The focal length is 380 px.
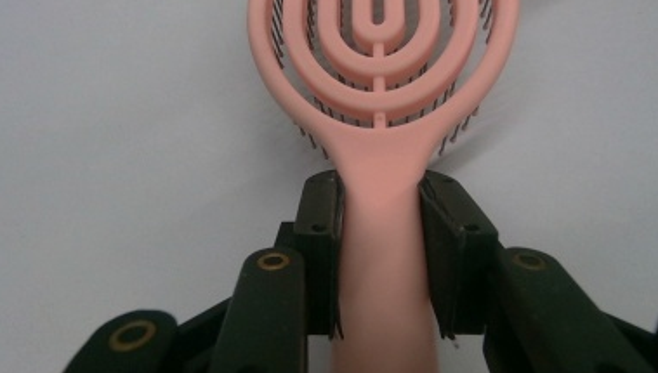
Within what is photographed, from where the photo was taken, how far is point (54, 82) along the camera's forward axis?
0.501 feet

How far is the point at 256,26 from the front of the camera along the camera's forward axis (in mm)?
89

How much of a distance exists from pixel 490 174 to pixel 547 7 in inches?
2.90

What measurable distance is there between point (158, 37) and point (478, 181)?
13.7 centimetres

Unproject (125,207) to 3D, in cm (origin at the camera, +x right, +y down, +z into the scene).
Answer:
(-7.0, 0.7, 13.2)

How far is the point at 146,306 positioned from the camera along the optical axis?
12.0 cm

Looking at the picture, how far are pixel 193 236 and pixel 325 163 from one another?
5.0 centimetres

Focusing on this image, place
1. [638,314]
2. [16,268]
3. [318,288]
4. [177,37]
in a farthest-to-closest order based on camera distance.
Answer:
[177,37]
[16,268]
[638,314]
[318,288]

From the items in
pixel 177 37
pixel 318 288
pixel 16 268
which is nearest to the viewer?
pixel 318 288

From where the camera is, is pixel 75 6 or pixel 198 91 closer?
pixel 198 91

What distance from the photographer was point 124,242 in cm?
12.8

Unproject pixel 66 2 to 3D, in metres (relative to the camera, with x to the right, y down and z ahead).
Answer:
(-0.115, -0.081, 0.166)

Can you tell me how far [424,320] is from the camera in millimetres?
76

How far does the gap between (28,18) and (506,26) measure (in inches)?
7.60

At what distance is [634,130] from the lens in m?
0.121

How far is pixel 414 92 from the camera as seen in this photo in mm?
83

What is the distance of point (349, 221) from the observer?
3.25 inches

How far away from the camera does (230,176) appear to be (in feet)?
0.431

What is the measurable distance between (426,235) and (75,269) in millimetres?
116

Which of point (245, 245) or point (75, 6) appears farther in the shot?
point (75, 6)

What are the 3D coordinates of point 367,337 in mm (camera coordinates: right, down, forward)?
(8, 30, 76)

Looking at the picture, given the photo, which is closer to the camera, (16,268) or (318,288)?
(318,288)
